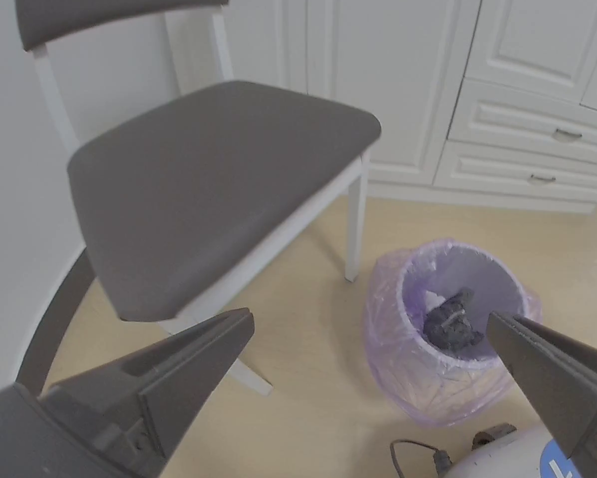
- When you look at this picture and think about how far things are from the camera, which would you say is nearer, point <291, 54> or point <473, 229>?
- point <291, 54>
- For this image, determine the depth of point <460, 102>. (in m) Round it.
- about 0.51 meters
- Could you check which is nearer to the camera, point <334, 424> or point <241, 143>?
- point <241, 143>
